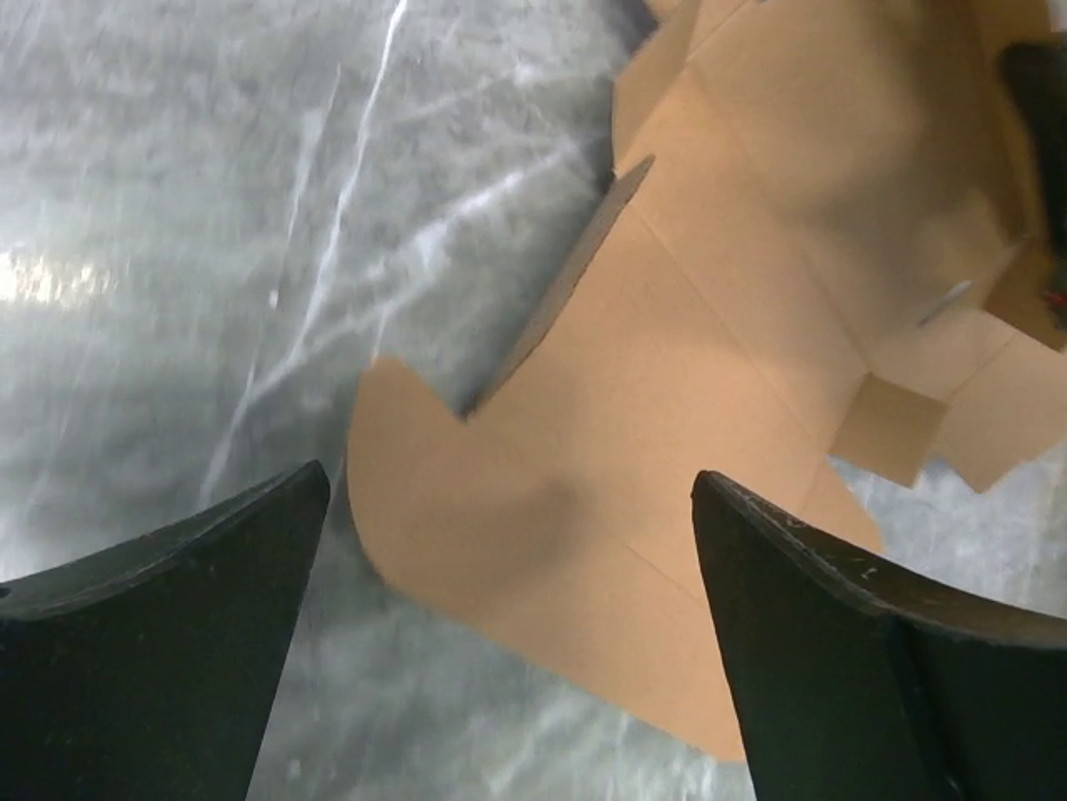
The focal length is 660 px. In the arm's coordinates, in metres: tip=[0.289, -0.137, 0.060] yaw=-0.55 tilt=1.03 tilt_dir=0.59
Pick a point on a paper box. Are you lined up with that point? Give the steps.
Paper box: pixel (667, 403)
Spot straight below the gripper: (422, 467)
Error right in the picture ≈ 0.098 m
Error up in the picture ≈ 0.020 m
Picture right, in the arm's axes = (cos(yaw), sin(yaw)) = (cos(-0.55), sin(-0.55)) = (0.853, -0.523)
Picture up, in the arm's axes = (-sin(yaw), cos(yaw)) = (0.523, 0.853)
Move = error right * picture right + error up * picture up = 0.098 * (0.853, -0.523) + 0.020 * (0.523, 0.853) = (0.094, -0.034) m
Goal = tip + move = (0.289, -0.137) + (0.094, -0.034) = (0.383, -0.171) m
Length of the move = sqrt(0.094^2 + (-0.034)^2) = 0.100 m
Lined up (within 0.02 m)? 0.100 >= 0.02, so no
